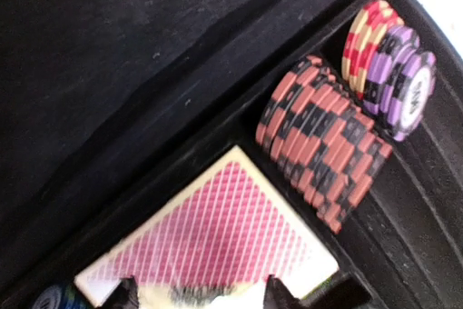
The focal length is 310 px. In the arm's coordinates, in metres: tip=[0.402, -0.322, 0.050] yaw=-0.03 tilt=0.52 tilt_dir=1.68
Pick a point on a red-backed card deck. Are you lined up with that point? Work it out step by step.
Red-backed card deck: at (201, 258)
Spot straight below the gripper: (205, 273)
Error right in the picture: about -0.002 m
Error up in the picture: about 0.006 m
Picture right, in the arm's axes = (cos(yaw), sin(yaw)) = (cos(-0.03), sin(-0.03)) = (1.000, -0.030)
Picture up, in the arm's axes = (-sin(yaw), cos(yaw)) = (0.030, 1.000)
Move = error right * picture right + error up * picture up = -0.002 * (1.000, -0.030) + 0.006 * (0.030, 1.000) = (-0.002, 0.006) m
New position = tip + move = (0.402, -0.322) + (-0.002, 0.006) = (0.400, -0.316) m
Distance to move = sqrt((-0.002)^2 + 0.006^2) = 0.006 m
Lined up (within 0.02 m)? 0.006 < 0.02, so yes
